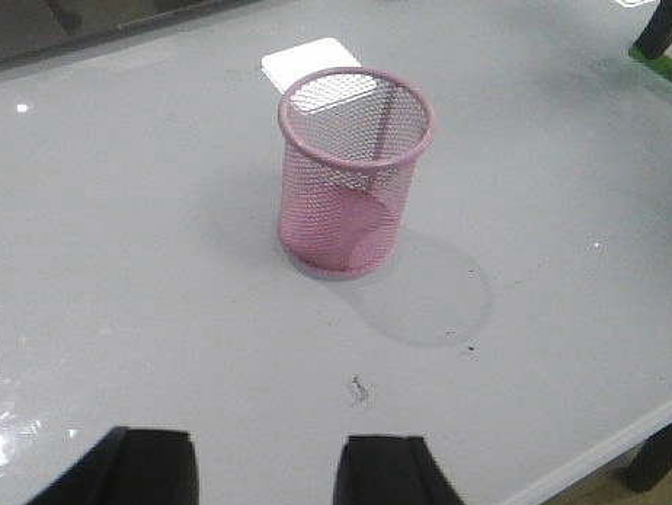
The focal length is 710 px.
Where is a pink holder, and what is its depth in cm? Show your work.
Location: (355, 124)
Opposite edges: (356, 69), (356, 275)
Span in the image = 275 - 69 = 206 px
Physical span ≈ 12.6 cm
Distance = focal length * physical span / span in the image = 710 * 12.6 / 206 = 43.4 cm
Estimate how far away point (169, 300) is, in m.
0.447
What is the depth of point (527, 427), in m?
0.403
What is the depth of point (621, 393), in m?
0.417
